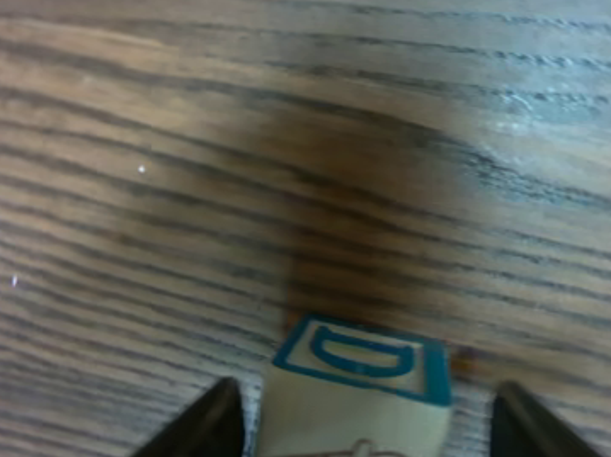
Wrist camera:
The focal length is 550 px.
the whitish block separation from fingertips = 0.5 inches
